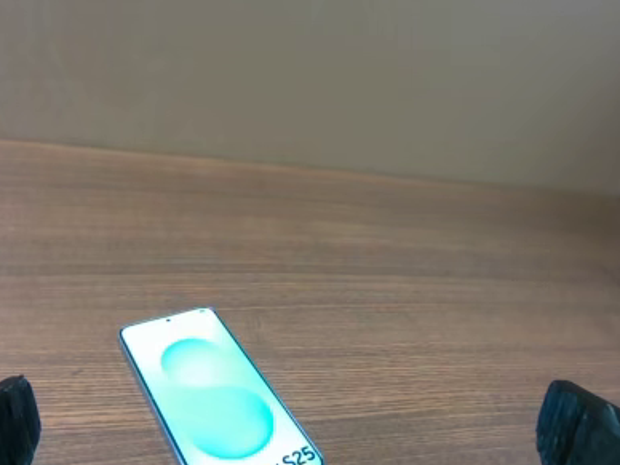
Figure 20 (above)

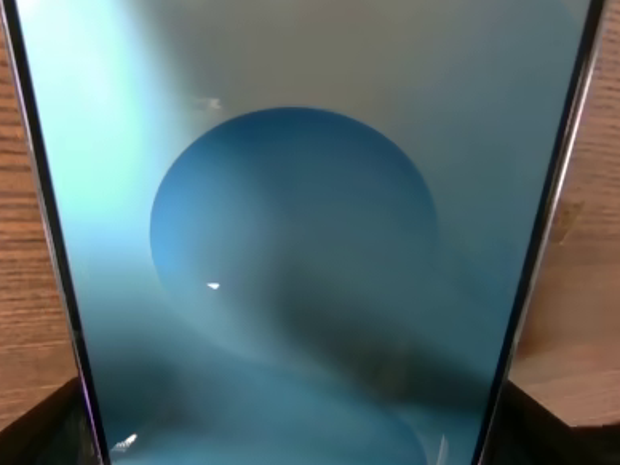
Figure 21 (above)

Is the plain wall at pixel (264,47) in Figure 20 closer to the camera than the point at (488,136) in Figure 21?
no
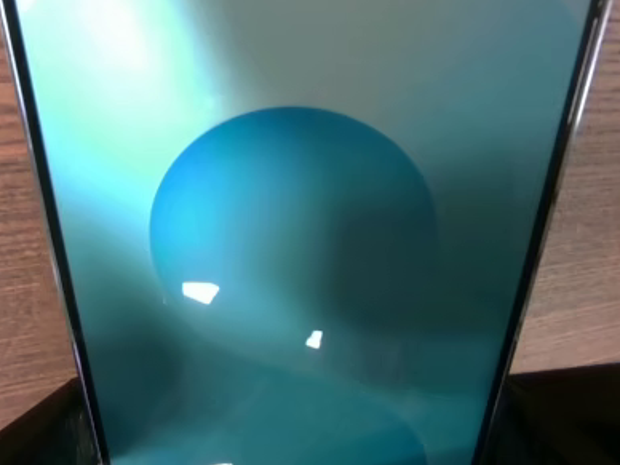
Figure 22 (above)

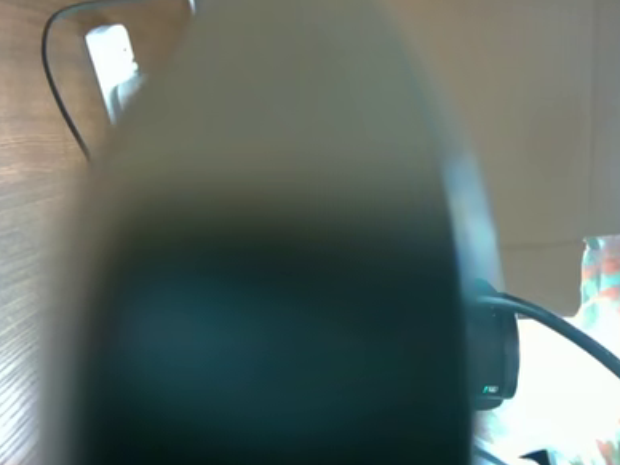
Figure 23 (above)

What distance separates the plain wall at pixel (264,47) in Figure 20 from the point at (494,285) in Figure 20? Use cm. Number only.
34.8
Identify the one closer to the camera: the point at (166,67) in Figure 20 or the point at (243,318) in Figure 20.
point at (243,318) in Figure 20
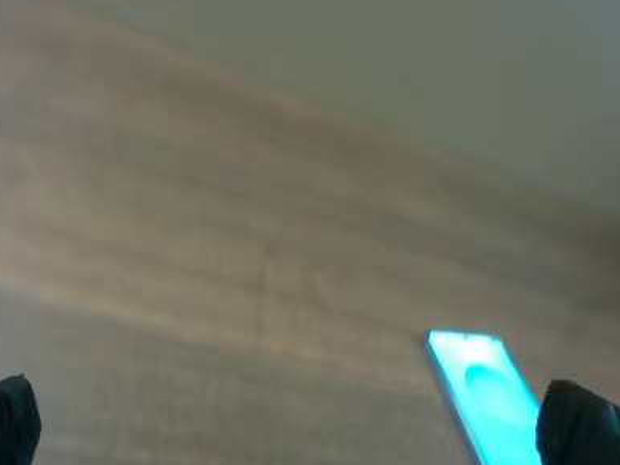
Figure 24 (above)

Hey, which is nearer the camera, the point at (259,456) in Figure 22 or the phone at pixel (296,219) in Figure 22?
phone at pixel (296,219) in Figure 22
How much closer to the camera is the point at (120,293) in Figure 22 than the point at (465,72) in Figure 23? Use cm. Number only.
79.0
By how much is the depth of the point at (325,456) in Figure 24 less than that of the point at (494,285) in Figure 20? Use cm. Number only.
24.7
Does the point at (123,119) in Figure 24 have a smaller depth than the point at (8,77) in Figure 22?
no
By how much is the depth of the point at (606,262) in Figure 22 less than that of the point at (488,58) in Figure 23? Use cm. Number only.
65.7
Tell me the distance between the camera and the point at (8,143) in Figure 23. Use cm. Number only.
42.5
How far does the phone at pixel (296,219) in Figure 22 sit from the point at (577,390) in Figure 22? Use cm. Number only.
8.4
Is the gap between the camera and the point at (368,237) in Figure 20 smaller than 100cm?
yes
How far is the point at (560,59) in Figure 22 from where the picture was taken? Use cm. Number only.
6.9
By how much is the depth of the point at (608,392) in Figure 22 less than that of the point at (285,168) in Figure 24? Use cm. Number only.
34.9
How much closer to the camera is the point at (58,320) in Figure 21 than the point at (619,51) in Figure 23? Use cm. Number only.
71.2
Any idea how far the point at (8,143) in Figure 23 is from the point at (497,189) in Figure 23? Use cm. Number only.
76.3
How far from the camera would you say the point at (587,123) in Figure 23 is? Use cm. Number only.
87.1
